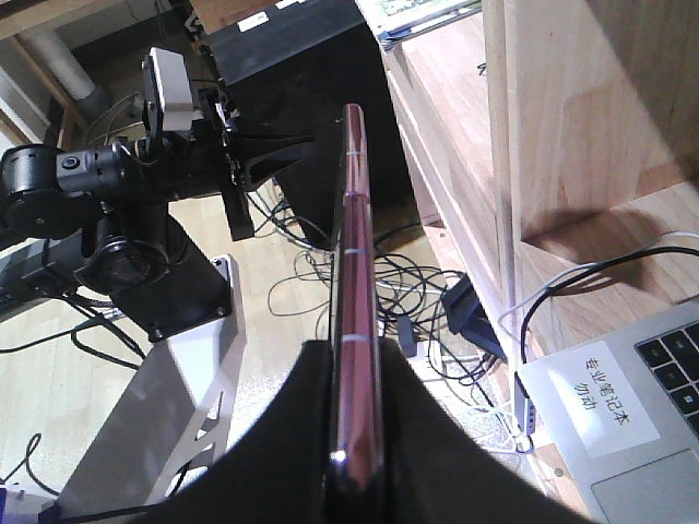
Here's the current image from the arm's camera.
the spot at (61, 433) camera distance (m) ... 1.4
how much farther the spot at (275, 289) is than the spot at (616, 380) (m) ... 1.2
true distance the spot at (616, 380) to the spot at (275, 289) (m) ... 1.2
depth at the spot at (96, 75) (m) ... 2.6
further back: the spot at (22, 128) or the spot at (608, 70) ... spot at (22, 128)
